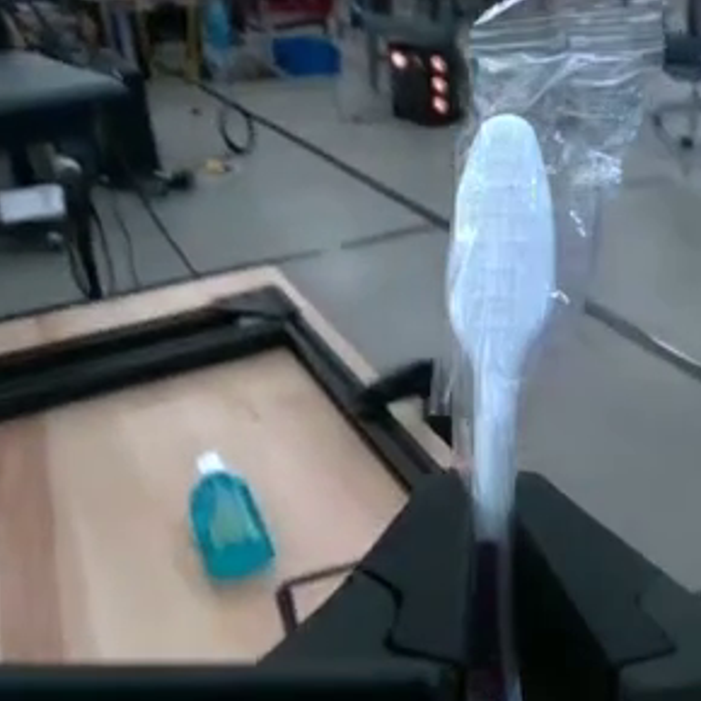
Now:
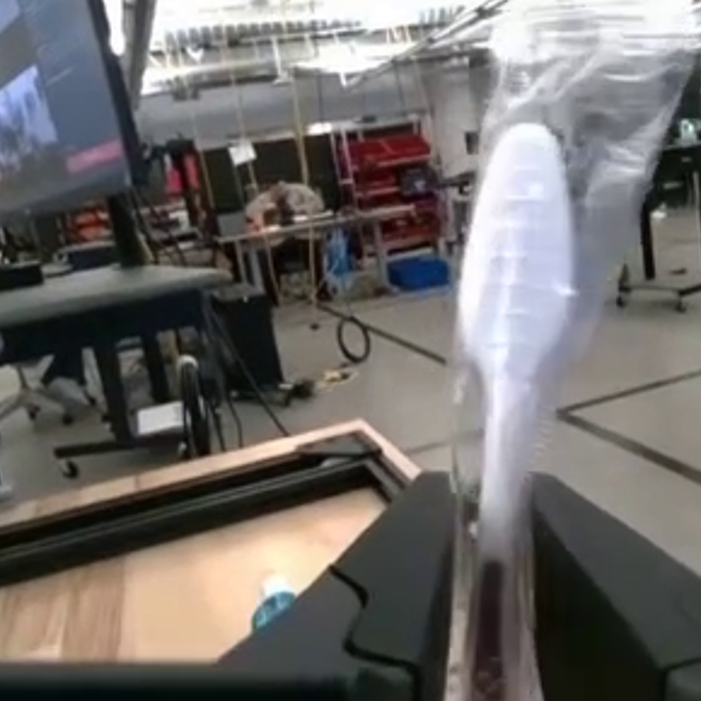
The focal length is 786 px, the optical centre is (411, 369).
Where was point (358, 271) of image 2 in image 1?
[241, 47]
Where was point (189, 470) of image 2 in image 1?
[94, 317]
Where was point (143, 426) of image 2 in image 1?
[7, 211]
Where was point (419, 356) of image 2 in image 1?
[307, 152]
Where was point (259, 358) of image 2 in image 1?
[134, 144]
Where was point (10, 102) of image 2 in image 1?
out of view
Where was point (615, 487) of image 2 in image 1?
hidden
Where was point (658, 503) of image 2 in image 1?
hidden
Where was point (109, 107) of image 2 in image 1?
out of view
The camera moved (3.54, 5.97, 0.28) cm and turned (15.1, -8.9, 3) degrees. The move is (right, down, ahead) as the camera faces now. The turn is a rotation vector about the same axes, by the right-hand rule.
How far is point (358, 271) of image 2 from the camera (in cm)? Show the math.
Match in image 1: (241, 47)
Lens distortion: small
Corrected for the turn = (241, 47) rotated by (-15.1, 8.9, -3) degrees = (363, 280)
Disparity in y = 280 - 271 = 9 px, too small to triangulate
Estimated depth: about 598.8 cm
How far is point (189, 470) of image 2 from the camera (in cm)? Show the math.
Match in image 1: (94, 317)
Lens distortion: small
Corrected for the turn = (94, 317) rotated by (-15.1, 8.9, -3) degrees = (228, 537)
Disparity in y = 537 - 470 = 67 px
Pixels from centre = 537 - 369 = 168 px
Depth = (focal length * move down - pixels from centre * move ahead) / disparity = (786 * 5.97 - 168 * 0.28) / 67 = (4692.42 - 47.04) / 67 = 4645.38 / 67 = 69.3 cm
